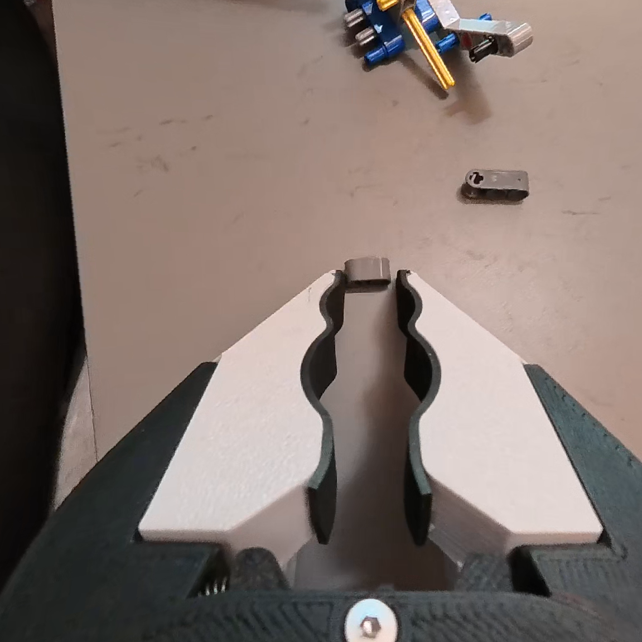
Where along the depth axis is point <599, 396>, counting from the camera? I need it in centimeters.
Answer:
The camera is 13.7 centimeters from point <599, 396>.
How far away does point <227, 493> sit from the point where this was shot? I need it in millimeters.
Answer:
71 millimeters from the camera.
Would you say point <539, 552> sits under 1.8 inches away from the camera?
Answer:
no
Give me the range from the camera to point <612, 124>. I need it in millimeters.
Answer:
Depth: 161 millimeters.
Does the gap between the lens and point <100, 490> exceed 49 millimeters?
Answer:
yes
